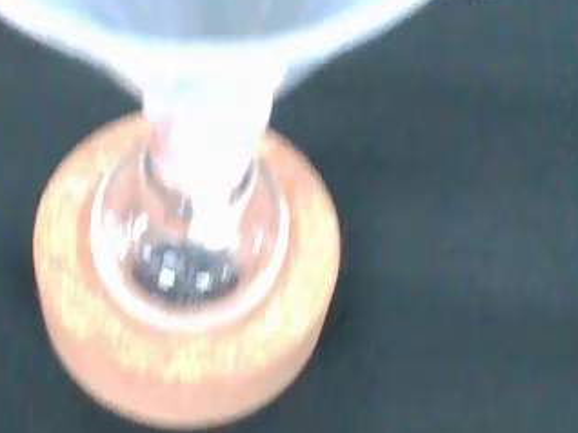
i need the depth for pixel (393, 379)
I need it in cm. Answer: 30.1
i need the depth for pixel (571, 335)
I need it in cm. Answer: 31.3
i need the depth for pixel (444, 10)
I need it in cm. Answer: 36.3
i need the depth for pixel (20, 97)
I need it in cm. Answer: 32.9
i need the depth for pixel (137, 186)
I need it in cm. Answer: 26.4
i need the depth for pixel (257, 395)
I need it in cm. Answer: 28.2
